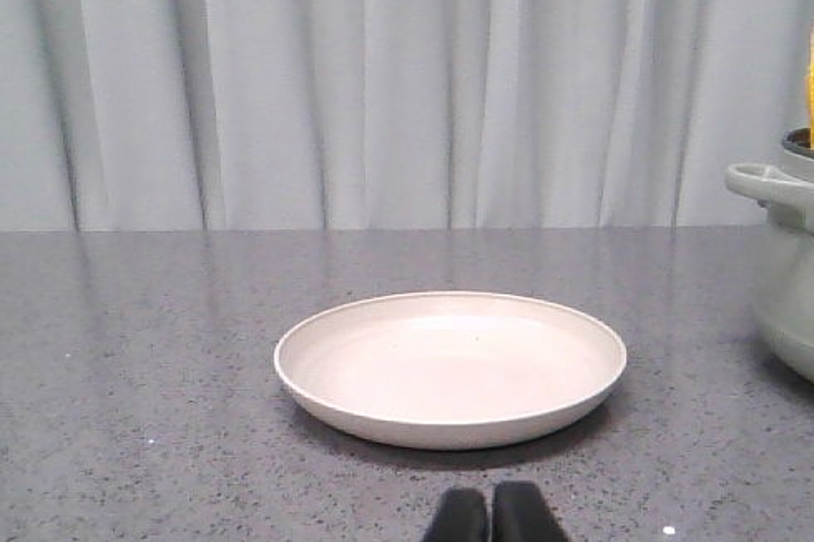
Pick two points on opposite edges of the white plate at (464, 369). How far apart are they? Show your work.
True size ≈ 18.5 cm
Endpoints: (276, 369), (622, 369)
Size in pixels = 622 − 276 = 346 px
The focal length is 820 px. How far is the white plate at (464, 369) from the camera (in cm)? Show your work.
Distance = focal length × true size ÷ size in pixels = 820 × 18.5 ÷ 346 = 43.8 cm
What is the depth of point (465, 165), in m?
0.86
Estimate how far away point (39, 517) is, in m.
0.35
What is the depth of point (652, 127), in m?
0.85
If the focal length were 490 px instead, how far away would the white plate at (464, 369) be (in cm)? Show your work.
Distance = focal length × true size ÷ size in pixels = 490 × 18.5 ÷ 346 = 26.2 cm
